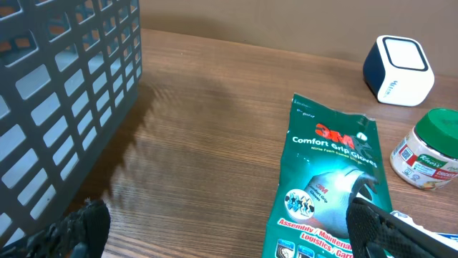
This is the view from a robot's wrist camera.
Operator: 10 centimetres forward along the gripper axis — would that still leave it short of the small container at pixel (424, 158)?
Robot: Yep
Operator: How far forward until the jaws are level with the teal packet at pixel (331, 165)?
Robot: About 16.1 centimetres.
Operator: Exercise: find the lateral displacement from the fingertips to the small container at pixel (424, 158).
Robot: That's 23.2 centimetres right.
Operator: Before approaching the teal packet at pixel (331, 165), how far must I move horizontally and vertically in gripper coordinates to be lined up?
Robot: Move the gripper 12.4 centimetres right and 9.0 centimetres down.
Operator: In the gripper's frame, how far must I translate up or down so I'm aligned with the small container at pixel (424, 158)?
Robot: It's 7.9 centimetres down.
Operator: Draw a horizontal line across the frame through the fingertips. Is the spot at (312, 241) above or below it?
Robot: The spot at (312, 241) appears below the fingertips in the frame.
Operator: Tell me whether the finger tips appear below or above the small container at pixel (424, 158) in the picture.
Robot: The finger tips appear below the small container at pixel (424, 158) in the picture.
